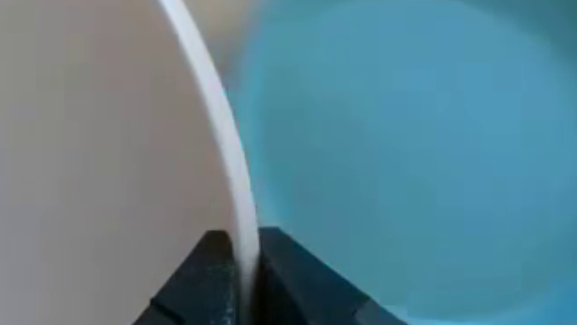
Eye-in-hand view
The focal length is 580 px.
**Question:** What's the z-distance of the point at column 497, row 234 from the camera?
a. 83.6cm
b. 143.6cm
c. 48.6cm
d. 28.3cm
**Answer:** d. 28.3cm

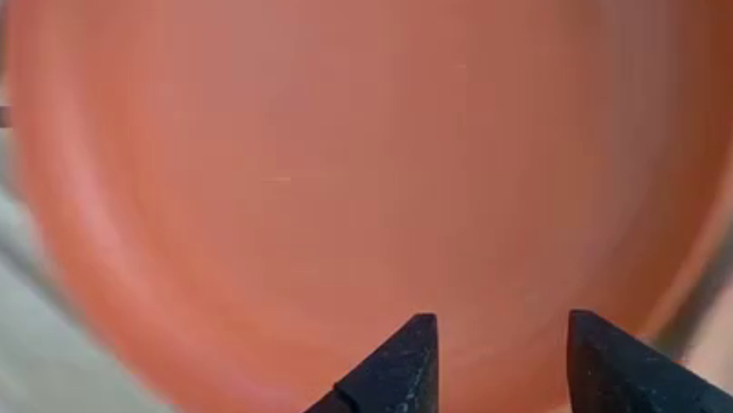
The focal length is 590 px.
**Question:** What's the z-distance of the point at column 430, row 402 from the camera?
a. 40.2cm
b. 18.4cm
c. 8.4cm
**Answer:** c. 8.4cm

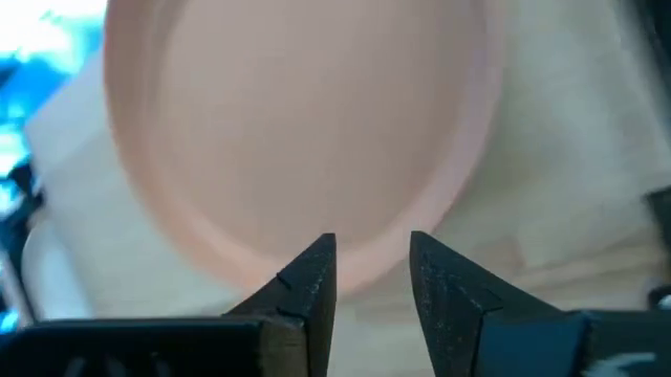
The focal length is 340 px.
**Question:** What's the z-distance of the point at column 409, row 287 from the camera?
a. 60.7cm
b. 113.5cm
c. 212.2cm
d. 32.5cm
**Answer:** d. 32.5cm

